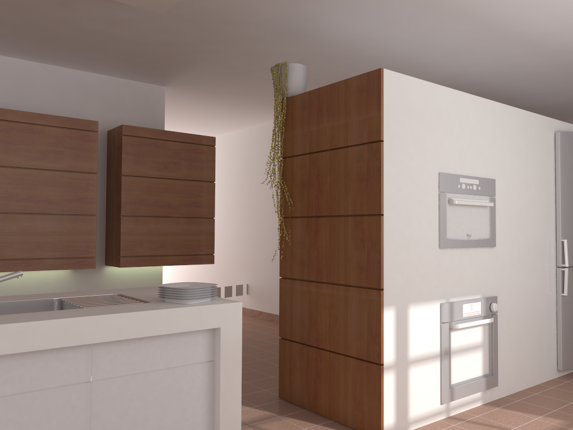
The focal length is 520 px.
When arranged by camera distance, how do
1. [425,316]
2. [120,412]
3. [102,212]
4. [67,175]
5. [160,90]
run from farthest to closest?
[160,90], [102,212], [67,175], [425,316], [120,412]

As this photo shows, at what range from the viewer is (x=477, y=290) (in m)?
3.34

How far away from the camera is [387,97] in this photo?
285cm

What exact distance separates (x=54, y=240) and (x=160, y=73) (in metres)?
1.70

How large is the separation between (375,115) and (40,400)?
2.07 meters

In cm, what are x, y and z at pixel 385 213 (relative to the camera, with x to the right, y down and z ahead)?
(53, -1, 281)

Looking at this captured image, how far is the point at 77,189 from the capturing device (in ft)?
13.6

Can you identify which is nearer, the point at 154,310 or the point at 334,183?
the point at 154,310

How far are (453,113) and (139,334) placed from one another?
2.29 metres

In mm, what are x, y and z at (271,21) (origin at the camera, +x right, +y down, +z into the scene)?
(-101, -1282, 3452)

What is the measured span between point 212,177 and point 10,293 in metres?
1.94

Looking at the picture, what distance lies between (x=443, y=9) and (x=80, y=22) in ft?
7.77

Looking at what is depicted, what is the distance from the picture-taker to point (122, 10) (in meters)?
3.29

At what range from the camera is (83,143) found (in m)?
4.17

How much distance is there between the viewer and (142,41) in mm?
3833

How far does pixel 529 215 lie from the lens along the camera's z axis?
3.79 m

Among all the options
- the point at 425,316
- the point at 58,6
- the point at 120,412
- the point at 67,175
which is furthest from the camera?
the point at 67,175

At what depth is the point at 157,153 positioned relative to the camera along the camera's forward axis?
4.56 meters

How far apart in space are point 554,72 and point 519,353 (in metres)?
2.46

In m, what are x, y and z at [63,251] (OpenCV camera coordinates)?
(-1.74, 0.28, 4.06)

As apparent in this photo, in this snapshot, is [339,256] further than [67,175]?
No

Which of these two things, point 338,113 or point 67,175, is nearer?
point 338,113

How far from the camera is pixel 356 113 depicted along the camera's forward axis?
2957 mm
